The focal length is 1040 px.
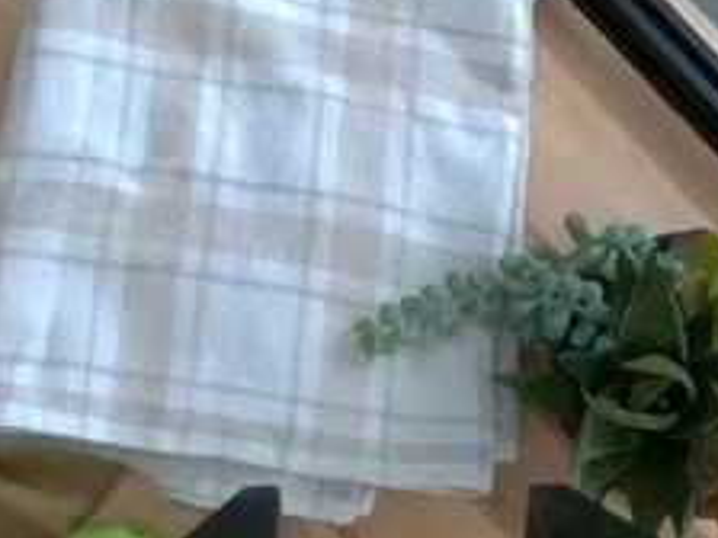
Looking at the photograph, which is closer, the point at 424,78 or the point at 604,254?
the point at 604,254

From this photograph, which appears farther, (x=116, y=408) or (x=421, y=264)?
(x=421, y=264)

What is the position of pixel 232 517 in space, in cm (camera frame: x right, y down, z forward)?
(-1.2, 2.3, 9.5)

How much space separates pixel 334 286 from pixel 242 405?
0.06 metres

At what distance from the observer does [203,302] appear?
0.37 metres

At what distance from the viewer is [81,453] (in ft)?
1.19

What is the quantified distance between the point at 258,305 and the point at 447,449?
0.285 feet

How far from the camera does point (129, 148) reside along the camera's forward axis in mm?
385

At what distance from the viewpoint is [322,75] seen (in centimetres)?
40.4

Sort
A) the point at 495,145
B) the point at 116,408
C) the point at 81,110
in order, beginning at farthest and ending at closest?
the point at 495,145, the point at 81,110, the point at 116,408

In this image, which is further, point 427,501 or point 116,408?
point 427,501

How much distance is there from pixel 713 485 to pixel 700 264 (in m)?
0.08

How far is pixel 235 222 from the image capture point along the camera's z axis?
383 millimetres

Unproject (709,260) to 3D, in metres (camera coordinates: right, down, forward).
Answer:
(0.121, -0.002, 0.366)

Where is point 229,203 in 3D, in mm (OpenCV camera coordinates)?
(-48, -24, 386)

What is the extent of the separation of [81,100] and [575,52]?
20.8 centimetres

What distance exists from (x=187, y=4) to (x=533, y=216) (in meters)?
0.16

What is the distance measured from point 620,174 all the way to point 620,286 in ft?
0.32

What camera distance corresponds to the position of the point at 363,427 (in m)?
0.38

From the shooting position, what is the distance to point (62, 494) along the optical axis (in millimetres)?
360

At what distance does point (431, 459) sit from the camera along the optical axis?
1.239ft

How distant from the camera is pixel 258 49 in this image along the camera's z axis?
1.318 ft

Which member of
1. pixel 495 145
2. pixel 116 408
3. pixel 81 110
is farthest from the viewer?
pixel 495 145
